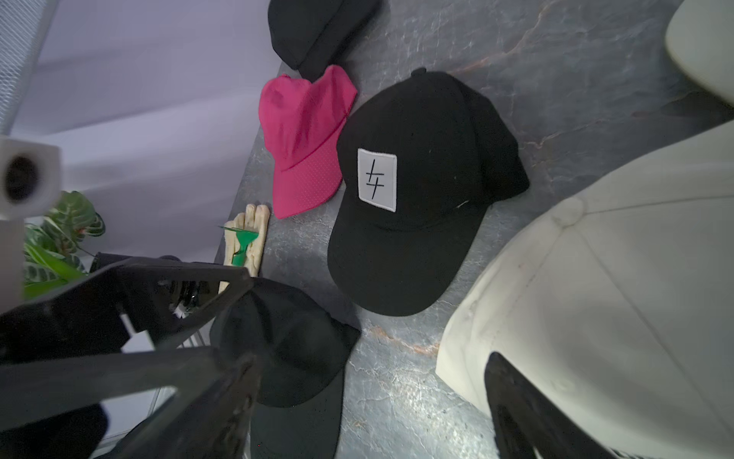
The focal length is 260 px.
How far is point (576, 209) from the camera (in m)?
0.125
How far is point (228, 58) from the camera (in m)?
0.513
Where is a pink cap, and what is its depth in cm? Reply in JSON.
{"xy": [304, 110], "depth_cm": 34.2}
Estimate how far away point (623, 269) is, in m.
0.107
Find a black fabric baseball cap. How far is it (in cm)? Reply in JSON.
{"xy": [426, 145], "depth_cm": 21.1}
